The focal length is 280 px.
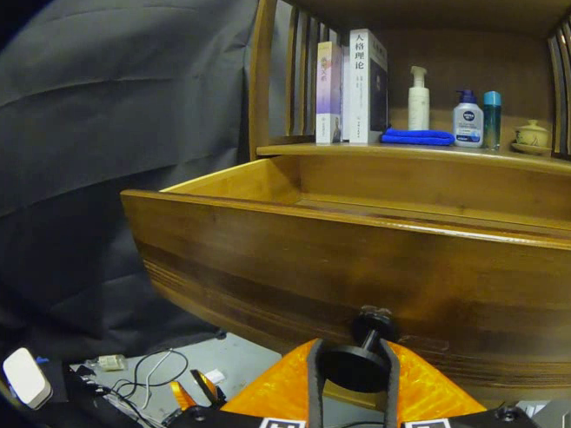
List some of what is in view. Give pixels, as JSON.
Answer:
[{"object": "dark round knob", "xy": [363, 361]}, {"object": "countertop", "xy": [439, 154]}, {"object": "wooden drawer", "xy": [421, 283]}]

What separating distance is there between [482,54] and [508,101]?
10.9 centimetres

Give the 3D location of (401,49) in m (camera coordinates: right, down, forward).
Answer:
(0.181, -0.350, 0.401)

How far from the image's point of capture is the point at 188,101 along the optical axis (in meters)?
0.802

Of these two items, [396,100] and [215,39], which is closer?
[396,100]

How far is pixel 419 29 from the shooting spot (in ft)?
1.217

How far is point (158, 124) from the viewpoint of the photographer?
2.529 ft

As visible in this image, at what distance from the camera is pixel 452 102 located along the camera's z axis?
15.07 inches

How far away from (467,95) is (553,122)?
0.182 metres

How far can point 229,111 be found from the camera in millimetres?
867

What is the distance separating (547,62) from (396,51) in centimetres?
27.7

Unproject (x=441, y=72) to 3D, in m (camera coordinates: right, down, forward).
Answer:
(0.244, -0.289, 0.377)

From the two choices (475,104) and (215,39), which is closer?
(475,104)

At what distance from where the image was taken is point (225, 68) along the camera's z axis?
2.749ft

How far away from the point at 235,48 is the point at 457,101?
80.8 cm

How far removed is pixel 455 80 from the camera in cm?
36.8

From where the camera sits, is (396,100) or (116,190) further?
(116,190)

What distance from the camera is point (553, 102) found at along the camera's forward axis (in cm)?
27.3
